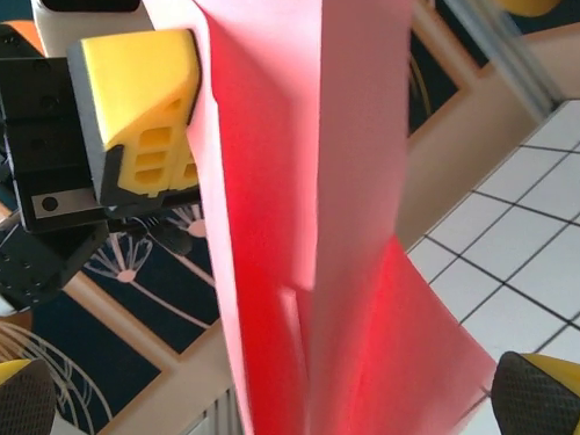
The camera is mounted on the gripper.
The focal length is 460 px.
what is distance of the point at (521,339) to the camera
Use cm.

46.6

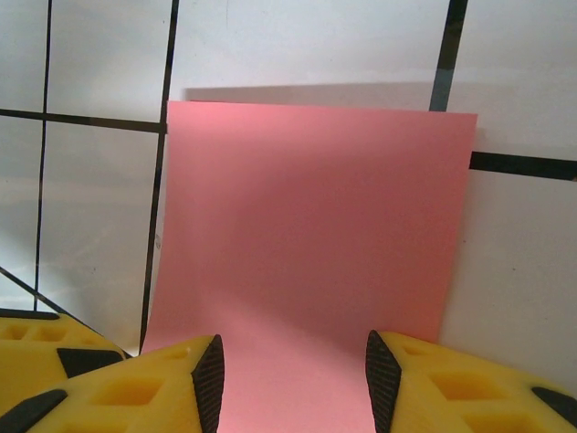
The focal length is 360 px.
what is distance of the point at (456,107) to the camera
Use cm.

8.2

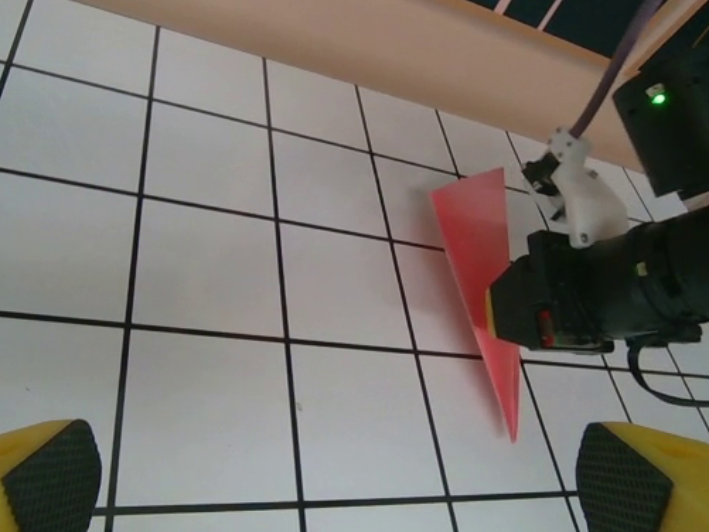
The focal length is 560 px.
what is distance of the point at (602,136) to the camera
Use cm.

71.8

